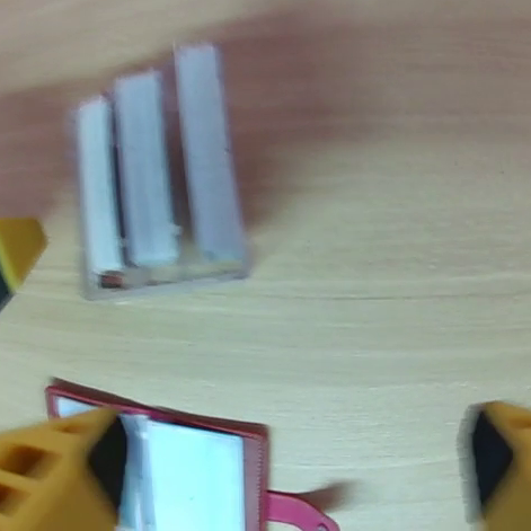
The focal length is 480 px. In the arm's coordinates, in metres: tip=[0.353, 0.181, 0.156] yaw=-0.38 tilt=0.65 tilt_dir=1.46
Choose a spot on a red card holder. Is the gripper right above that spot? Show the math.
Red card holder: pixel (264, 505)
Going straight down, the gripper lands at: (360, 337)
Error right in the image ~ -0.054 m
Error up in the image ~ -0.105 m
Image right, in the arm's axes = (cos(yaw), sin(yaw)) = (cos(-0.38), sin(-0.38)) = (0.929, -0.371)
Image up, in the arm's axes = (-sin(yaw), cos(yaw)) = (0.371, 0.929)
Move = error right * image right + error up * image up = -0.054 * (0.929, -0.371) + (-0.105) * (0.371, 0.929) = (-0.089, -0.078) m
Target = tip + move = (0.353, 0.181) + (-0.089, -0.078) = (0.264, 0.103) m
Length of the move = sqrt((-0.089)**2 + (-0.078)**2) = 0.118 m
Lined up (within 0.02 m)? 0.118 >= 0.02, so no
